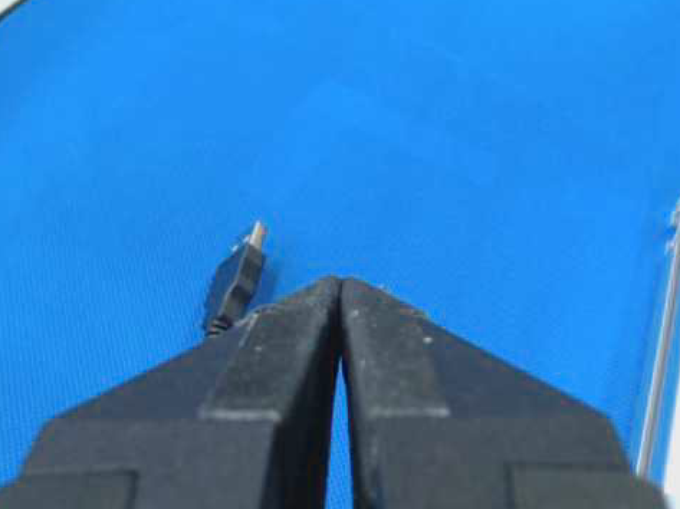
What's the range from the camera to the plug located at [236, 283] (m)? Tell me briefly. 0.257 m, roughly.
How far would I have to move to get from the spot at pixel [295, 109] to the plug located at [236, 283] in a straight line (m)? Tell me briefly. Best guess: 0.093 m.
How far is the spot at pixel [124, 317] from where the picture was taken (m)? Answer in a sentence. It's roughly 0.259 m from the lens.
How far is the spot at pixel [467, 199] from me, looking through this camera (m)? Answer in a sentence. Its depth is about 0.312 m.
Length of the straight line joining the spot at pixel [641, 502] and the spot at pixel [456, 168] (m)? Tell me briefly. Close to 0.247 m.
